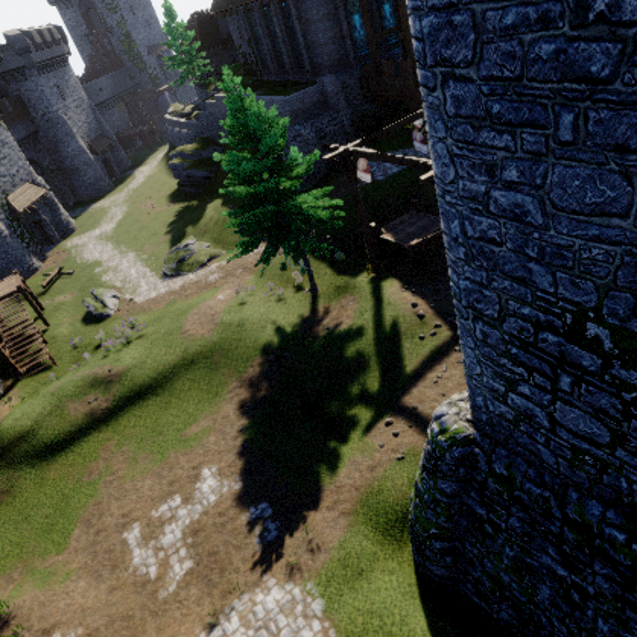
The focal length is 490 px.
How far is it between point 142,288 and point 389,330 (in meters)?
20.4

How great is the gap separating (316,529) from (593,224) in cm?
1272

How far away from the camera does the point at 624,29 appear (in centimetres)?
379

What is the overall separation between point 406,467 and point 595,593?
25.4ft

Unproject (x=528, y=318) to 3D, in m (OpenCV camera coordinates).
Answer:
(2.93, -0.01, 6.60)

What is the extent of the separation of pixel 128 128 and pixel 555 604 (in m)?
75.4

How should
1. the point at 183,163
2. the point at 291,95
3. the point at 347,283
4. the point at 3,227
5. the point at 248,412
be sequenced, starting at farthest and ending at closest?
the point at 183,163 > the point at 3,227 > the point at 291,95 > the point at 347,283 > the point at 248,412

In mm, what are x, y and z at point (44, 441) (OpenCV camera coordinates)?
(-11880, 5340, 22220)

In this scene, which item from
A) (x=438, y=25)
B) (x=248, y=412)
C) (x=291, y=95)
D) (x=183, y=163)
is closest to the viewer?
(x=438, y=25)

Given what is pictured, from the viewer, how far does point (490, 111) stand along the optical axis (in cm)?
532

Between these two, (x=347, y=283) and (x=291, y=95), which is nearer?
(x=347, y=283)

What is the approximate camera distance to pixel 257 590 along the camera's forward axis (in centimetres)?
1387

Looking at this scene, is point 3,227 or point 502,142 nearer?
point 502,142

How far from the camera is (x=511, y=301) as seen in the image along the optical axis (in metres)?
6.71

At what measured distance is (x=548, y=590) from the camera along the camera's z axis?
8.96 m

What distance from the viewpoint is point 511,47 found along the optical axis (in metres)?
4.70

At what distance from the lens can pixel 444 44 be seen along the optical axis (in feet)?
17.6

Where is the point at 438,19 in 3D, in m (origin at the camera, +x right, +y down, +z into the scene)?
(1.35, -3.34, 5.24)

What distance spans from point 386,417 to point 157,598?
29.5 ft

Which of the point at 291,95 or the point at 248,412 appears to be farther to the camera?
the point at 291,95

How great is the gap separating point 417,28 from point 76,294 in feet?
117

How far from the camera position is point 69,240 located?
4743 centimetres

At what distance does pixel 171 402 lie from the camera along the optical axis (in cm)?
2299
